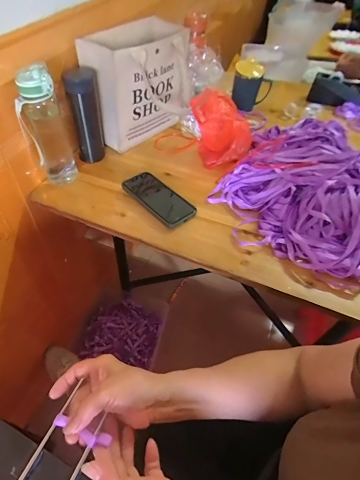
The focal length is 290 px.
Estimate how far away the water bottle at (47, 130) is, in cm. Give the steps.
Opposite edges: (25, 67), (59, 183)
True span ≈ 24.5 cm
Apparent span = √((59 - 25)² + (183 - 67)²) = 121 px
Distance from the camera = focal length · true span / apparent span = 290 · 24.5 / 121 = 58.7 cm
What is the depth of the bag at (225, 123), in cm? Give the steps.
Opposite edges: (209, 88), (229, 162)
True span ≈ 17.8 cm
Apparent span = √((229 - 209)² + (162 - 88)²) = 77 px
Distance from the camera = focal length · true span / apparent span = 290 · 17.8 / 77 = 67.0 cm
